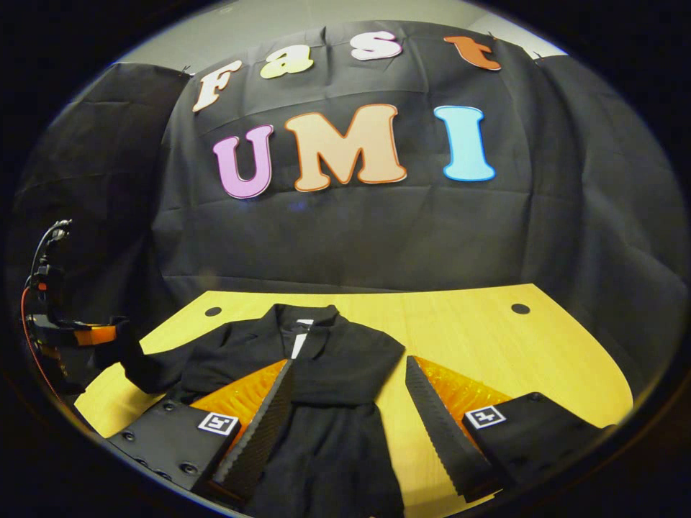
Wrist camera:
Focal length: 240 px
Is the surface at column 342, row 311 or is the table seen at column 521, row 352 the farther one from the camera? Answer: The surface at column 342, row 311.
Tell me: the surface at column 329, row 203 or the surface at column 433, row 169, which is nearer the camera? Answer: The surface at column 433, row 169.
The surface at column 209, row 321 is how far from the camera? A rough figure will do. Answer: 53 cm.
